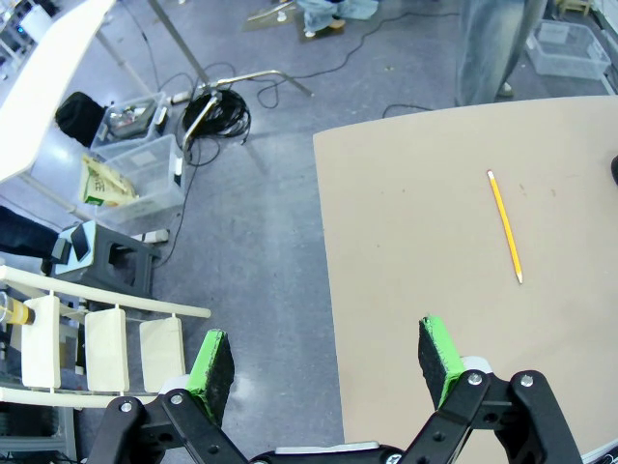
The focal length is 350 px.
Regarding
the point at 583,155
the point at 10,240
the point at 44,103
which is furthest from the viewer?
the point at 10,240

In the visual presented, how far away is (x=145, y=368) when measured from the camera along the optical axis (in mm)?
1243

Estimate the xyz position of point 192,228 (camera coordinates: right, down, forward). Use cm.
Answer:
(-56.9, -3.8, 165.7)

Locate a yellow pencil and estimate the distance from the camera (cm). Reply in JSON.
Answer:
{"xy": [506, 227], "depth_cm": 45.2}

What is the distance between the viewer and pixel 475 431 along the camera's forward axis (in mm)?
370

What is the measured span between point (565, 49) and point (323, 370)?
222.8 cm

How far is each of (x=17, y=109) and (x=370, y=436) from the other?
68.26 inches

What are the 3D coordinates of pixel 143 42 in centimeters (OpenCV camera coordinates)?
(-150.4, -176.9, 260.0)

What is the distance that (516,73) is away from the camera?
5.134ft

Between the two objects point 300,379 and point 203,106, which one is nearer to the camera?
point 300,379

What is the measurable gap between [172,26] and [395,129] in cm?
131.2

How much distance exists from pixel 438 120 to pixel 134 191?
1.784 m

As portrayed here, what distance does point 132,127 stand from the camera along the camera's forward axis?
1.875 meters

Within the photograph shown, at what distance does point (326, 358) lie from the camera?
129.3 centimetres

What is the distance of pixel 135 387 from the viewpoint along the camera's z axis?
1.443 m

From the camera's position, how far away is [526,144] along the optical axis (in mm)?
490

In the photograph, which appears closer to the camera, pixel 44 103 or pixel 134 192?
pixel 44 103

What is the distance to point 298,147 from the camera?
1.674m
